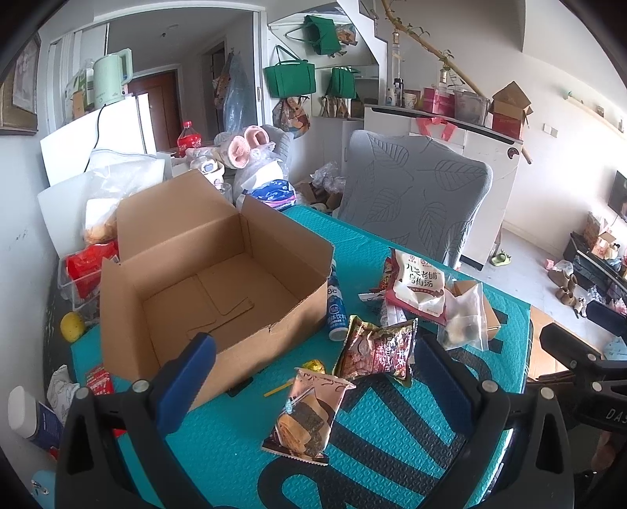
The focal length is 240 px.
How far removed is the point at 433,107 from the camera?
1145mm

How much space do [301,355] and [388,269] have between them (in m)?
0.180

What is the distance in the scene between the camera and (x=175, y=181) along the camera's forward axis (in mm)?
476

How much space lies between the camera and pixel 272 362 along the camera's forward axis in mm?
277

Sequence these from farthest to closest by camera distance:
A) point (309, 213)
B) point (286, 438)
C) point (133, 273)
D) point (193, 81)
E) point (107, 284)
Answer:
point (193, 81) > point (309, 213) > point (133, 273) > point (107, 284) > point (286, 438)

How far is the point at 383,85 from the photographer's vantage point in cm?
151.7

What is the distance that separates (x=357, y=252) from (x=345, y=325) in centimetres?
20.0

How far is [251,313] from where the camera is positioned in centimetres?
33.8

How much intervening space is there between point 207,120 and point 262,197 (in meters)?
2.856

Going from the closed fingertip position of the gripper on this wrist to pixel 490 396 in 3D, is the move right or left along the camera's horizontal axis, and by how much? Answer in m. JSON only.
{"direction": "right", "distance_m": 0.059}

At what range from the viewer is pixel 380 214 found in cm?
66.3

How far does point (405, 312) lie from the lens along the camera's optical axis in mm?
290

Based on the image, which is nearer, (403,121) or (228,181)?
(228,181)

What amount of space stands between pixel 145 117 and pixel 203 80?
7.863 ft

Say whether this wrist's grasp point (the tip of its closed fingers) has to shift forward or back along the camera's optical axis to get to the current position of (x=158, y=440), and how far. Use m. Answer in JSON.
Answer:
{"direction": "back", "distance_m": 0.090}

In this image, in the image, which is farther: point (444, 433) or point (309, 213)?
point (309, 213)

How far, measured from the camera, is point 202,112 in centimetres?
245.8

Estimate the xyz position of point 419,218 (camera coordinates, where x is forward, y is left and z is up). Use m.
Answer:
(0.591, -0.286, 0.124)

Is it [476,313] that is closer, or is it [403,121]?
[476,313]

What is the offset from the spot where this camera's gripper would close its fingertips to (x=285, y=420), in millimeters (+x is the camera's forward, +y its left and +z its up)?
(68, 27, -118)

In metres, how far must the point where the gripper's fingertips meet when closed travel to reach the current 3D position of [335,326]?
0.167

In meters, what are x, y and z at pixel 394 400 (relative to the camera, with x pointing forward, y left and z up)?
(0.233, -0.093, -0.155)

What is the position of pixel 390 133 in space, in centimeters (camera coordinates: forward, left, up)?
(148.8, -55.9, 94.6)

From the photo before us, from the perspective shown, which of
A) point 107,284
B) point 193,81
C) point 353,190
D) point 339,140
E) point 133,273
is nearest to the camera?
point 107,284

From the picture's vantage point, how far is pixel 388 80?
1.498 m

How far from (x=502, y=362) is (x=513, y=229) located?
259.2 centimetres

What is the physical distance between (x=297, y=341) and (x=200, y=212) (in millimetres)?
285
